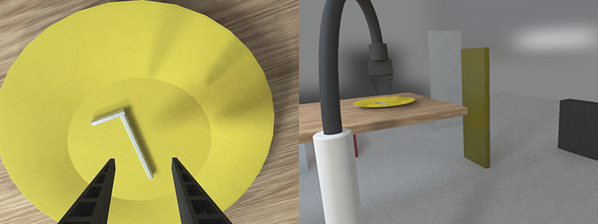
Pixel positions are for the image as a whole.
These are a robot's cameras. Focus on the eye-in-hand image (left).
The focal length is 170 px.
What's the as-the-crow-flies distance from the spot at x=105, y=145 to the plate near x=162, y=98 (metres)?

about 0.073 metres

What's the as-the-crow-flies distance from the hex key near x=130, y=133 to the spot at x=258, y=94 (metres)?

about 0.115 metres

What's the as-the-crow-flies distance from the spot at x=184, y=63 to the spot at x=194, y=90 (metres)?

about 0.026 metres

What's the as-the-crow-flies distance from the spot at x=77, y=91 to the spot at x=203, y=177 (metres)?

about 0.156 metres

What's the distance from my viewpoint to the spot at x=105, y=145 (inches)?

about 6.5 inches

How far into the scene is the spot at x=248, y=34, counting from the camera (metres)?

about 0.141 metres

